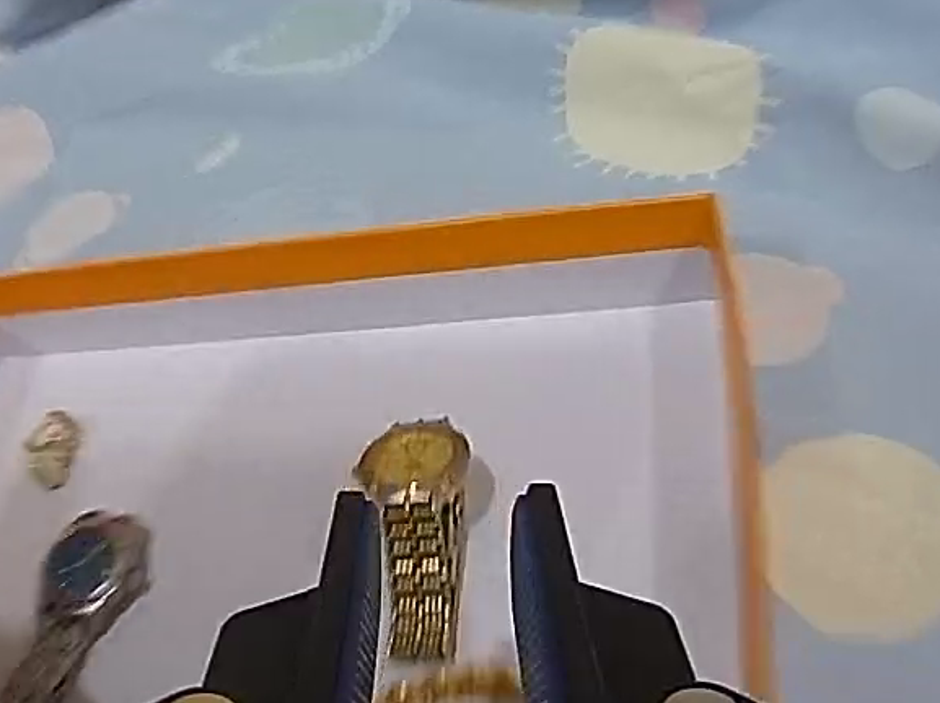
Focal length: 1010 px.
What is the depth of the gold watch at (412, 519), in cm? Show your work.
True size ≈ 4.8 cm
Edge pixels: (412, 423), (412, 661)
Apparent size = 661 - 423 = 238 px
Distance = focal length × true size / apparent size = 1010 × 4.8 / 238 = 20.4 cm
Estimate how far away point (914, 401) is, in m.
0.19
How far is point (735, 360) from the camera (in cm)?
18.9
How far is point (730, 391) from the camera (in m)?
0.20
